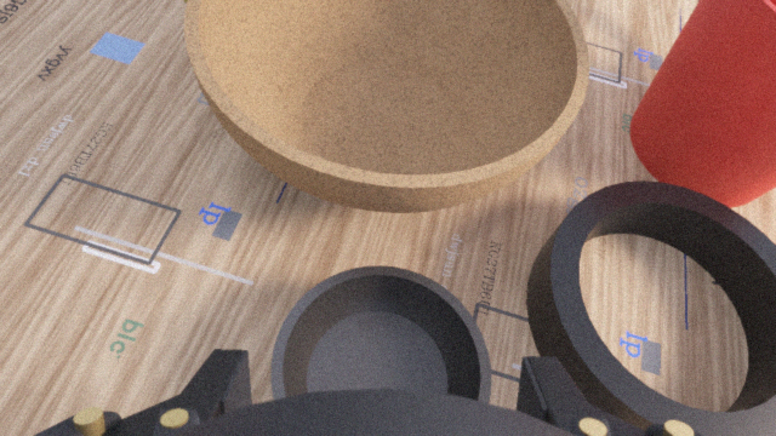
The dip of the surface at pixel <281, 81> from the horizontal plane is 38 deg.
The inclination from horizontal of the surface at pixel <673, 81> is 85 deg.
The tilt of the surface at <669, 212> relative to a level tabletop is 90 deg.
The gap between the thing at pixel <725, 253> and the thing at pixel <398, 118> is 24 millimetres.
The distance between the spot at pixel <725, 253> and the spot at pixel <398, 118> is 140 millimetres.
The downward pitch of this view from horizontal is 58 deg.
